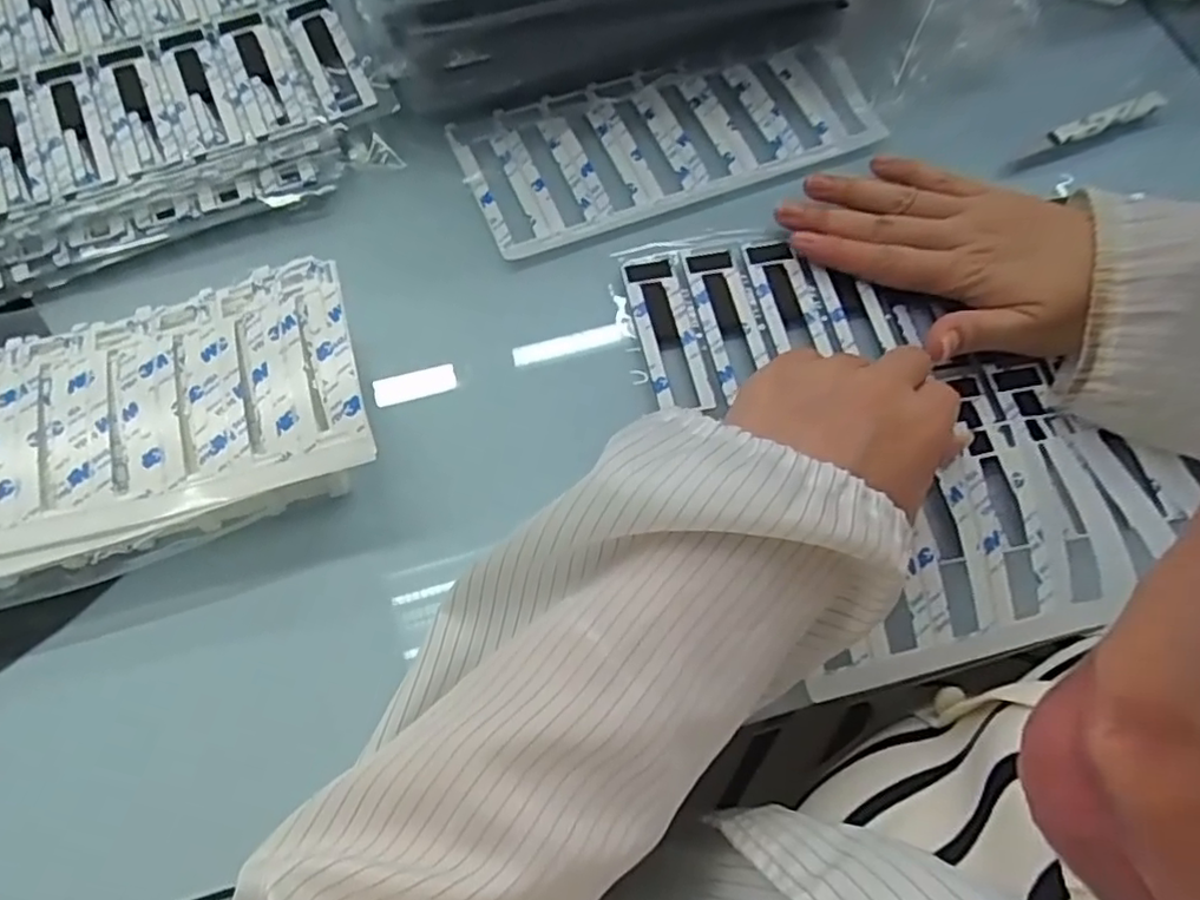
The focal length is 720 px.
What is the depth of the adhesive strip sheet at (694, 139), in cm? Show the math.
Opposite edges: (470, 194), (860, 89)
Physical size ≈ 22.4 cm
Size in the image = √((860 − 470)² + (194 − 89)²) = 404 px
Depth = focal length × physical size / size in the image = 720 × 22.4 / 404 = 39.9 cm
